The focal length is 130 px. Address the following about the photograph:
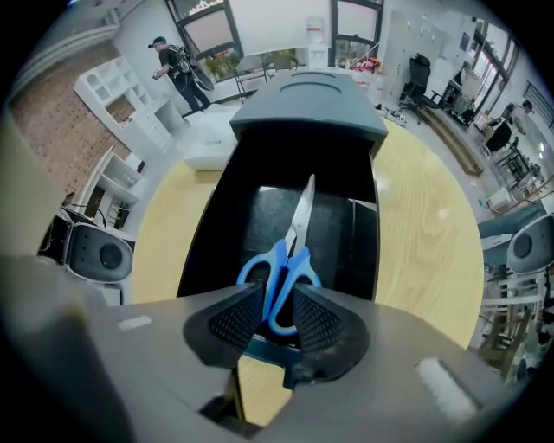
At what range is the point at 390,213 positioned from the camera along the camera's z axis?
12.1 centimetres

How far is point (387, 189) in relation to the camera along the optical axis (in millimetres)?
132

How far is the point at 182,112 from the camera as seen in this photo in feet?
5.685
